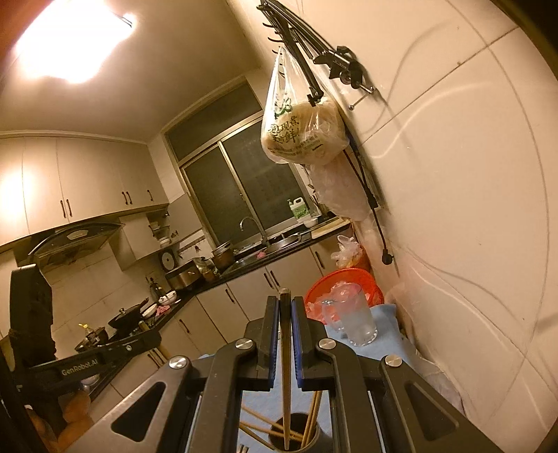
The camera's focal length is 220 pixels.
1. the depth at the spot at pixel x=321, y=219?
1.9 m
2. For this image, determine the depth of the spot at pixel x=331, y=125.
0.4 m
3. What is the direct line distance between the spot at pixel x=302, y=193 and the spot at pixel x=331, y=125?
1.6 m
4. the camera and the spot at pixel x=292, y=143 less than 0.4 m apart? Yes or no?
no
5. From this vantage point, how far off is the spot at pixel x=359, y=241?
1.3 m
